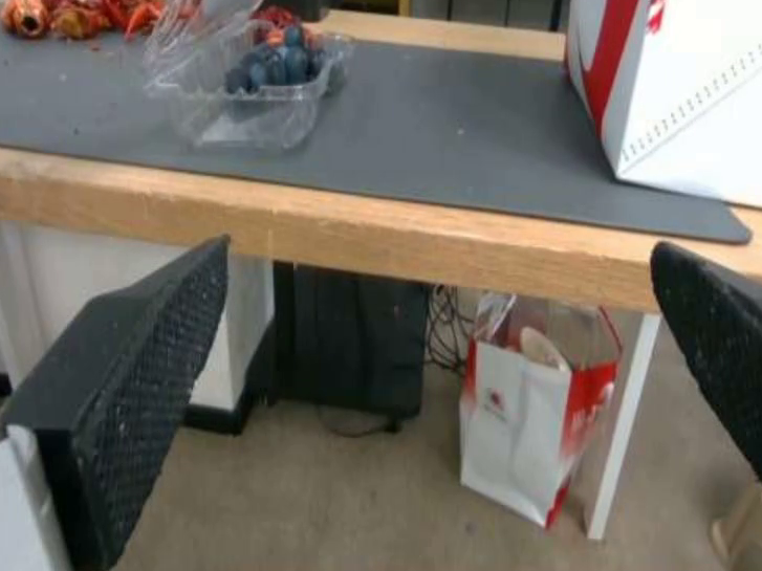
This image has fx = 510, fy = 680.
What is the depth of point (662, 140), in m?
0.328
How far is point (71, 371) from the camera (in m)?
0.074
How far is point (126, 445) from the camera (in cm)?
7.6
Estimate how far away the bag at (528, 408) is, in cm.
103.5
